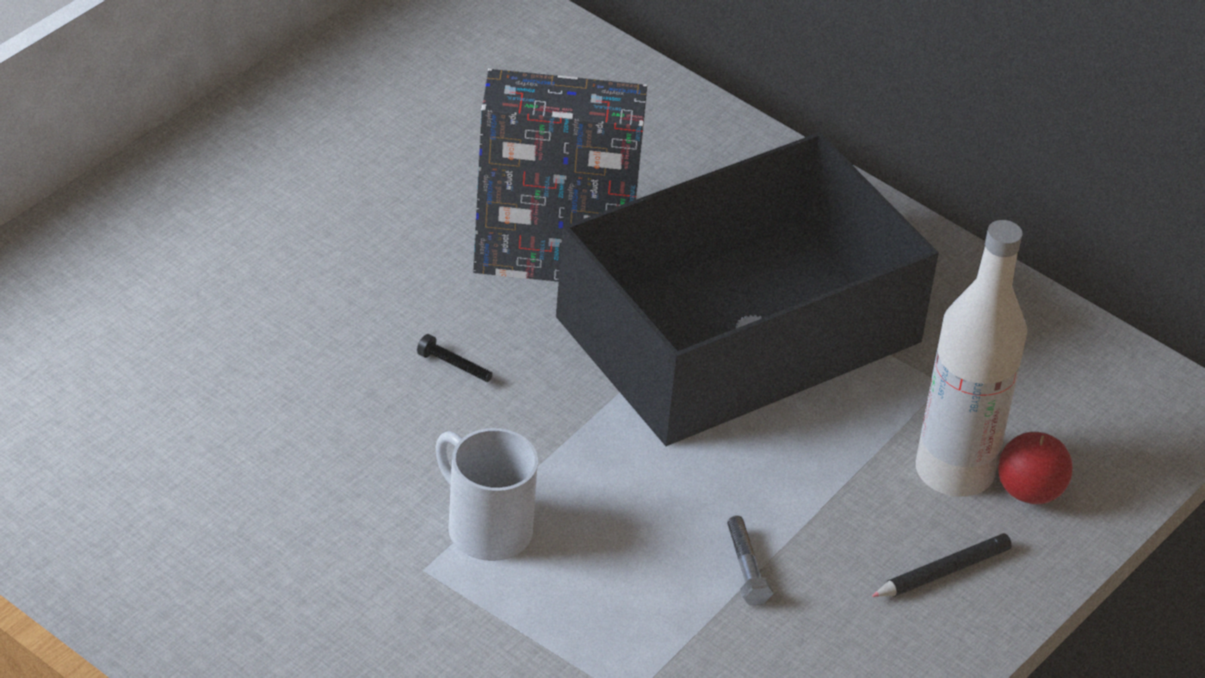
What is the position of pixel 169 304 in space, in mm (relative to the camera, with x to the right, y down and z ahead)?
(-421, -34, 3053)

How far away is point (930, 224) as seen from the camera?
321.0cm

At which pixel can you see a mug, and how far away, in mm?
(490, 491), 2778 mm

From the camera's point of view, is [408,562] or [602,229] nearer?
[408,562]

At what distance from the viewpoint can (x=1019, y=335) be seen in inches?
110.92

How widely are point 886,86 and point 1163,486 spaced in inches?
23.39

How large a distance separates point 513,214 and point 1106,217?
2.052 ft

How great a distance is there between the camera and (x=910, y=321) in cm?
304.9

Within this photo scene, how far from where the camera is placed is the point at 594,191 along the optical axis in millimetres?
3025

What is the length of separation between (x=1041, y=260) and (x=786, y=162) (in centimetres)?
35.9

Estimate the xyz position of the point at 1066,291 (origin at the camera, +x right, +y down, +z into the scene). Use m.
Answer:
(0.466, -0.048, 3.152)

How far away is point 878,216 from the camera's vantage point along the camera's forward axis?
3066 millimetres

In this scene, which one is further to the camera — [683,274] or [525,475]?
[683,274]

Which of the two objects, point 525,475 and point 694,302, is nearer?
point 525,475

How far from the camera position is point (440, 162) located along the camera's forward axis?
3.230 m

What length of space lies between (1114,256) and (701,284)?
448 millimetres

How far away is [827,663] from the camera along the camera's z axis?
2.781 meters

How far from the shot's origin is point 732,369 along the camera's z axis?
2.938 meters
